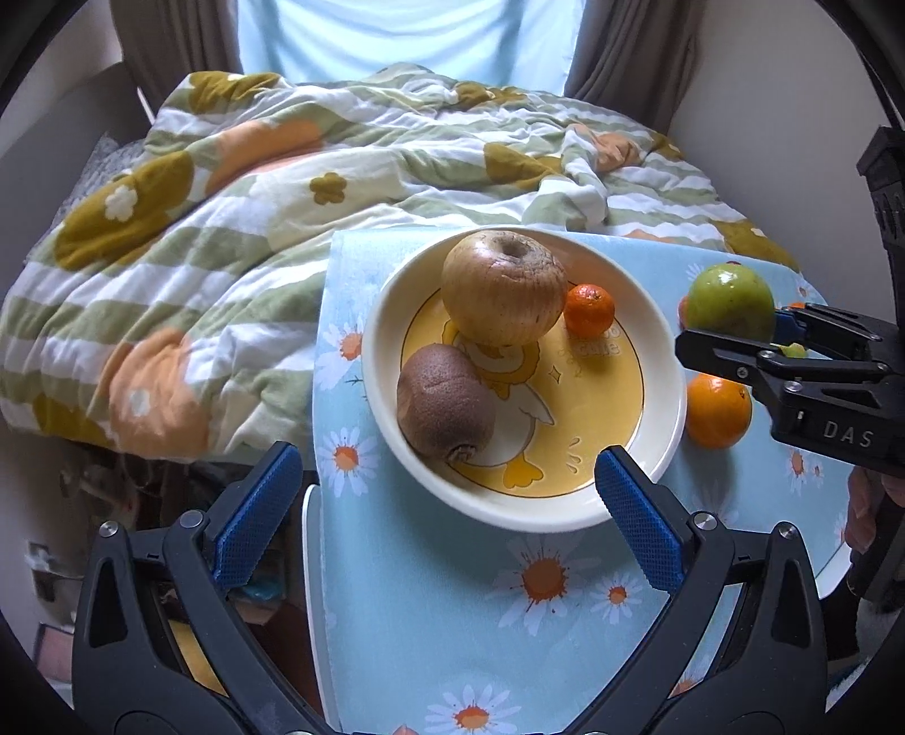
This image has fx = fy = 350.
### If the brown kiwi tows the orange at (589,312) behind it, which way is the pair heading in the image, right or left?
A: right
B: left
B

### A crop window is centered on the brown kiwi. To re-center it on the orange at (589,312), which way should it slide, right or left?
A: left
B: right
B

